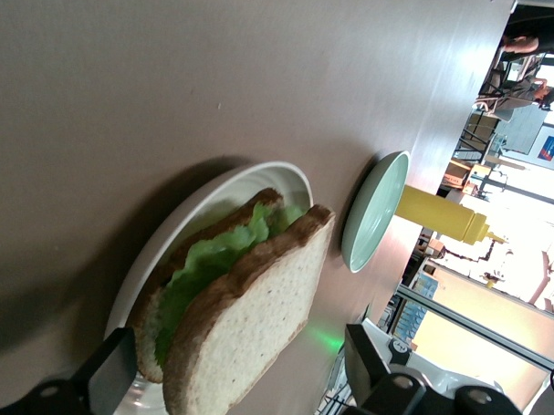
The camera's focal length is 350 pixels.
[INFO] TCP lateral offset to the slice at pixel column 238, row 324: left 0.3 centimeters
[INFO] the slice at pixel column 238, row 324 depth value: 18.5 centimeters
